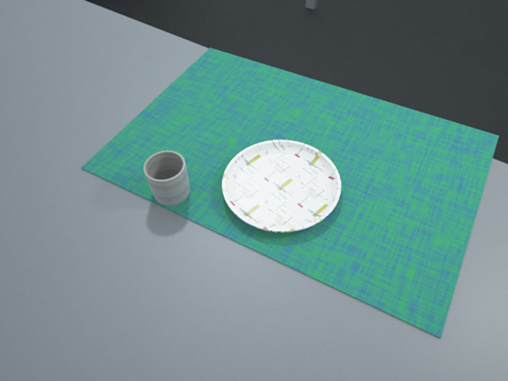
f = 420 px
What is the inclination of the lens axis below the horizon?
roughly 51°
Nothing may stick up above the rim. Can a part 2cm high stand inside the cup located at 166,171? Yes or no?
yes
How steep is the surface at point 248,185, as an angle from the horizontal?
roughly 0°
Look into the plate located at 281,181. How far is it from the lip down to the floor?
roughly 1cm
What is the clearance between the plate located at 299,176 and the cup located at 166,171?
roughly 4cm
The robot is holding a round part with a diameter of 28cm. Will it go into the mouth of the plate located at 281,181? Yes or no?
no
